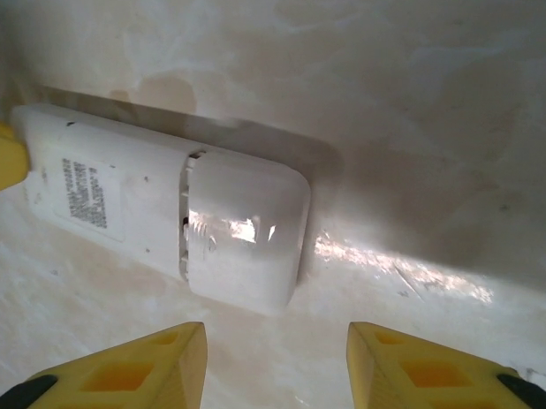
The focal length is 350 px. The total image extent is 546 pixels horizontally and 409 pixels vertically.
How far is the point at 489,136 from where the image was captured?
3.58 inches

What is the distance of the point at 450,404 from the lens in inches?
2.25

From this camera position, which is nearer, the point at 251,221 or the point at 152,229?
the point at 251,221

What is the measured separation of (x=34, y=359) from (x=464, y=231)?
0.291 metres

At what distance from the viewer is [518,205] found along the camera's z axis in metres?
0.094

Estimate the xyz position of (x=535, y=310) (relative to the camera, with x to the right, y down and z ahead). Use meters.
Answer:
(0.078, 0.031, 0.101)

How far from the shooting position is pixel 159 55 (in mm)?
122

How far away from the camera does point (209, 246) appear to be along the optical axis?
0.382 feet

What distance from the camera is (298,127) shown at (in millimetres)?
111

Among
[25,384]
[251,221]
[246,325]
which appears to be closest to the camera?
[25,384]

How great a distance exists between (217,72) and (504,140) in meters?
0.087

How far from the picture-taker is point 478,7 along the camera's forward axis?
0.272 feet

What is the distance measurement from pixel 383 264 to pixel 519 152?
0.166ft

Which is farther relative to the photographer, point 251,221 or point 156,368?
point 251,221

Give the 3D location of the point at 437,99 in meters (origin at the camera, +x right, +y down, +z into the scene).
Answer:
(0.044, -0.028, 0.093)

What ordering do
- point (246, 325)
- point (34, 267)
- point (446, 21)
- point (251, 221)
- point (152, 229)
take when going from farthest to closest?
point (34, 267)
point (246, 325)
point (152, 229)
point (251, 221)
point (446, 21)

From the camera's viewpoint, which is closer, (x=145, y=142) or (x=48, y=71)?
(x=145, y=142)

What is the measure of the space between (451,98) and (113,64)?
0.386 ft

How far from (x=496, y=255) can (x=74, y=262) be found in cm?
19.4

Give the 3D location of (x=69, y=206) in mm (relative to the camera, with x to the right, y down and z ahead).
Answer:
(-85, 1, 144)

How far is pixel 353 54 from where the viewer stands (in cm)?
9.7

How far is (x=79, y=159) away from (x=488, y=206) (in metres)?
0.139

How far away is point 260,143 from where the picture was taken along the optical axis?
0.118 metres
